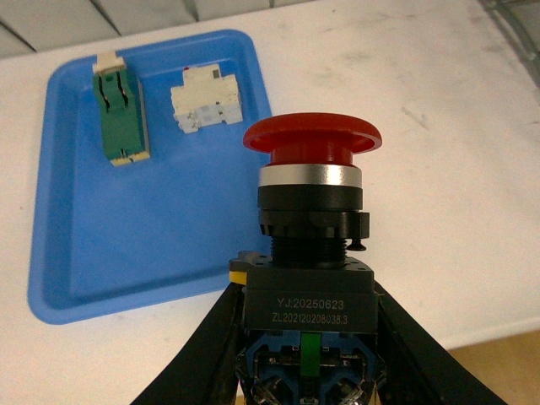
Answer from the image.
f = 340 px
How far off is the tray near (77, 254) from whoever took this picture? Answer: Approx. 351 millimeters
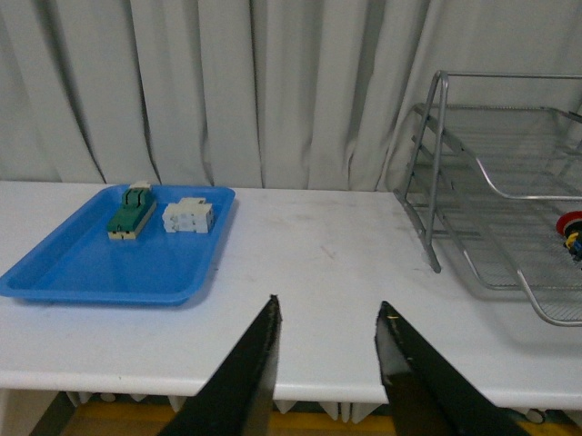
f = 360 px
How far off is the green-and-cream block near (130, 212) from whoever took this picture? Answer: Approx. 660 millimeters
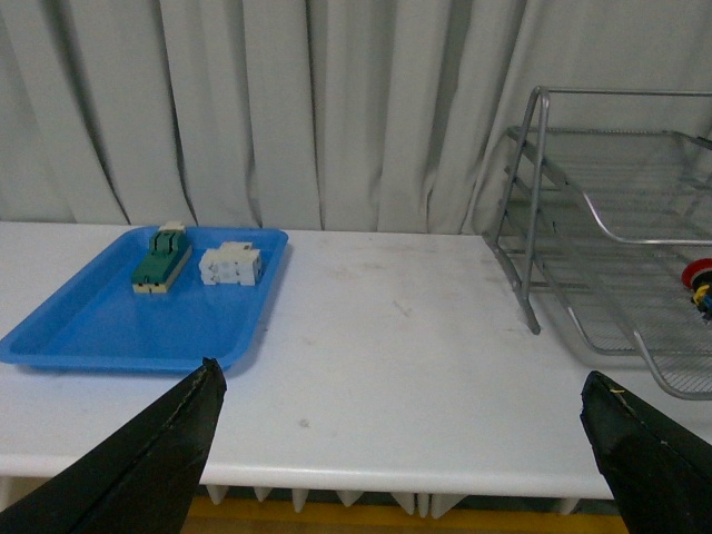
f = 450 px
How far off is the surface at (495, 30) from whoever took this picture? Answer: Approx. 578 millimeters
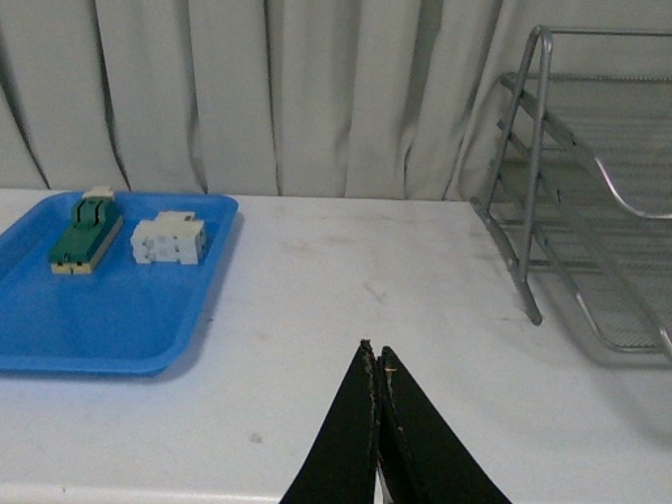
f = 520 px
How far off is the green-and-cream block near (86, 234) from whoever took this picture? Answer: Approx. 631 millimeters
